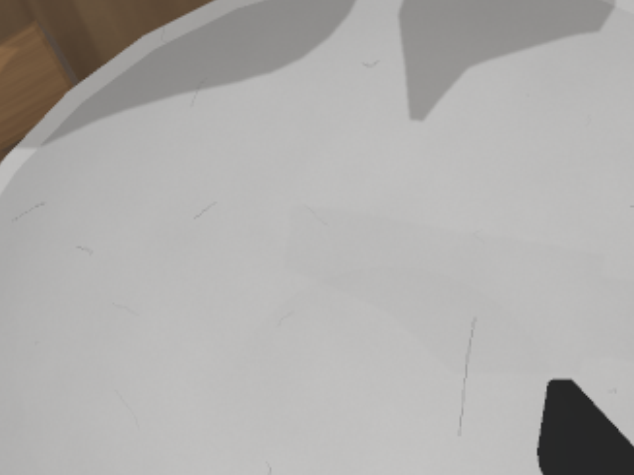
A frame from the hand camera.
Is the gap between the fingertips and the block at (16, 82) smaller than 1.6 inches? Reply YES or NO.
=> NO
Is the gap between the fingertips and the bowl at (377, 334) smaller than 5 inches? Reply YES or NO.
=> YES
